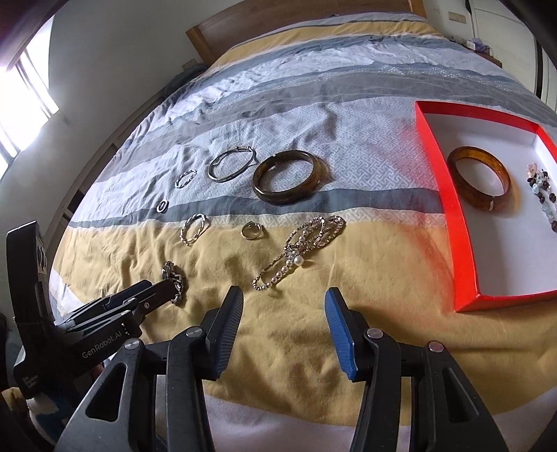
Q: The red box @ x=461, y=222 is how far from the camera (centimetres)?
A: 10
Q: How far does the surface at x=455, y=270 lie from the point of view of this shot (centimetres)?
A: 11
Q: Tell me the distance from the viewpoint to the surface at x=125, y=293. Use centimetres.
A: 17
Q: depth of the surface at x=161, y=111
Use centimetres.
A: 83
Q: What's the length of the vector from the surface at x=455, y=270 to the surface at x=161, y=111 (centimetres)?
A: 124
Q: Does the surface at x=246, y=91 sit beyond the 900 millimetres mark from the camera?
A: No.
